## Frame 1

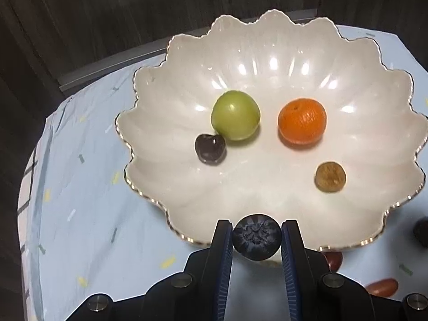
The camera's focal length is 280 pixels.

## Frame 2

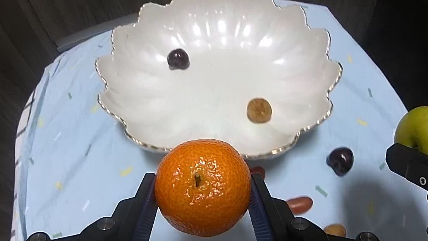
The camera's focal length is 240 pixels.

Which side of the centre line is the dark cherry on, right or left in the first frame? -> Right
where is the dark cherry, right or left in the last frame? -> Right
